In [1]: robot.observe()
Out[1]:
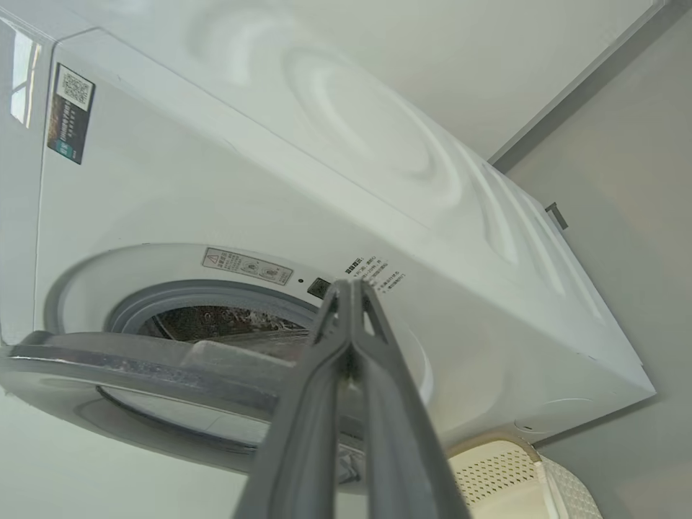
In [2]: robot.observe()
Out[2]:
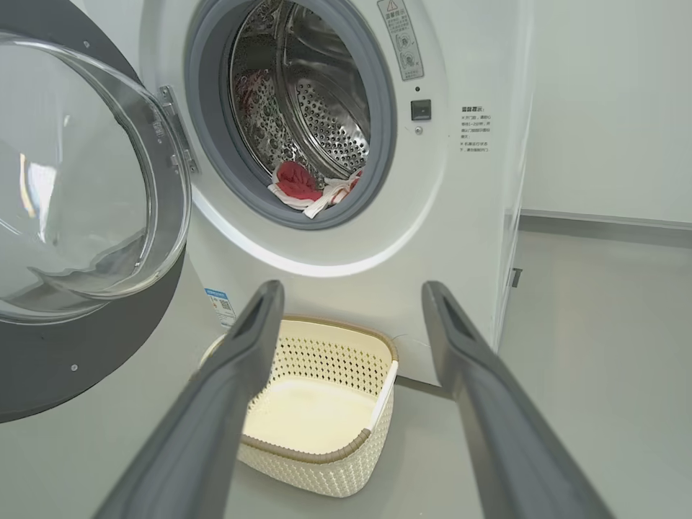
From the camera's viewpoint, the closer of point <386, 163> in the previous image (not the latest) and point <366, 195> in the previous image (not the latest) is point <366, 195> in the previous image (not the latest).
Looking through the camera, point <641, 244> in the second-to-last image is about 53.1 centimetres away.
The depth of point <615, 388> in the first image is 36.8 centimetres.
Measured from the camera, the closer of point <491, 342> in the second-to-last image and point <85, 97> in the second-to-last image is point <85, 97> in the second-to-last image.
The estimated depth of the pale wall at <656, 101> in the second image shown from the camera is 69.3 centimetres.
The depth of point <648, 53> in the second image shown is 66.8 centimetres.
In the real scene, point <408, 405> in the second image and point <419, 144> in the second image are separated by 39.4 centimetres, point to point.
